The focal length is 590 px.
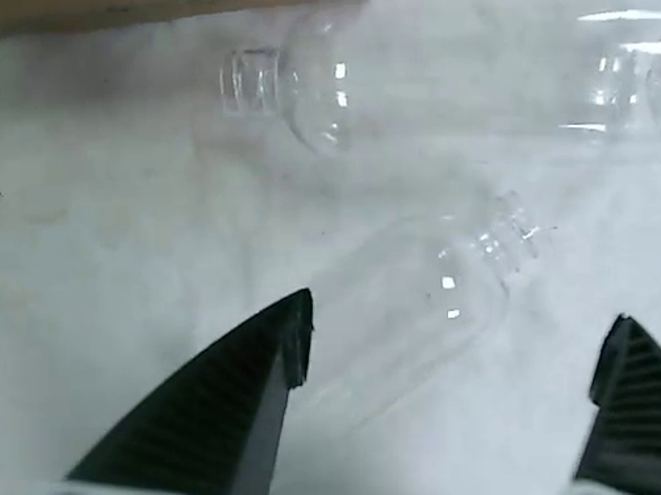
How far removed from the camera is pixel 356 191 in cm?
18.4

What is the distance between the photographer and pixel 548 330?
0.184 meters

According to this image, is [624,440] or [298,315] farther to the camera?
[298,315]

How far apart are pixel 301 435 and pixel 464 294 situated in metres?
0.075

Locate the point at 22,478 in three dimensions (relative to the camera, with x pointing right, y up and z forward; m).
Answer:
(-0.114, -0.086, 0.226)

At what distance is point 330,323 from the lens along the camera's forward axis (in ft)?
0.641

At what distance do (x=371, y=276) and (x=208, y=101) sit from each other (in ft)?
0.247

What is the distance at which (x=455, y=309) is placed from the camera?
187 millimetres

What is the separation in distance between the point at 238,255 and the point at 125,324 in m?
0.048

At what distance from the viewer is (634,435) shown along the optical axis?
9.0cm

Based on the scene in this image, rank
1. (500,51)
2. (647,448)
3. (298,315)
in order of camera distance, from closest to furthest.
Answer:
(647,448) < (298,315) < (500,51)

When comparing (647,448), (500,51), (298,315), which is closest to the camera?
(647,448)

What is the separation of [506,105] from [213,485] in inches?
5.24

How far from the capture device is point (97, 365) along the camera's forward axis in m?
0.213

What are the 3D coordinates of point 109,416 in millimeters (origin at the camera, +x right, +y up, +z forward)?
(-79, -61, 216)

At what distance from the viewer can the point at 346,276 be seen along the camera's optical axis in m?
0.191

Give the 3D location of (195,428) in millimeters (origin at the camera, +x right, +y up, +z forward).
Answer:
(-21, -29, 95)

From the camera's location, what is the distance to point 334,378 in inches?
7.84

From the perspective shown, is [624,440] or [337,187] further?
[337,187]

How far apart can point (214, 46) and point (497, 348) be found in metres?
0.130

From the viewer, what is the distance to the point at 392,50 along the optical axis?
0.173 meters

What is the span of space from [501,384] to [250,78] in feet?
0.411

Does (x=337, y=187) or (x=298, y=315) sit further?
(x=337, y=187)
